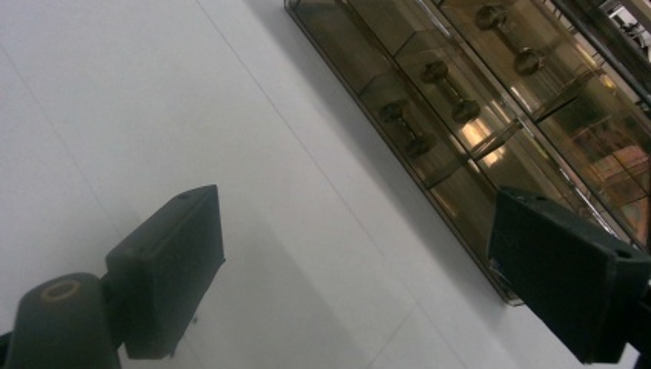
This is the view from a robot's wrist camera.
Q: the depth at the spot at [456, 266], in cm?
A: 18.9 centimetres
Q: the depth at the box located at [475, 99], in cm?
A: 16.3 centimetres
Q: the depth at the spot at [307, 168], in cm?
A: 16.9 centimetres
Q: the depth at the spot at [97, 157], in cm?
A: 12.2 centimetres
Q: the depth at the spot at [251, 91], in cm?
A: 17.3 centimetres
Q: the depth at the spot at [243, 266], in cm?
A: 13.1 centimetres
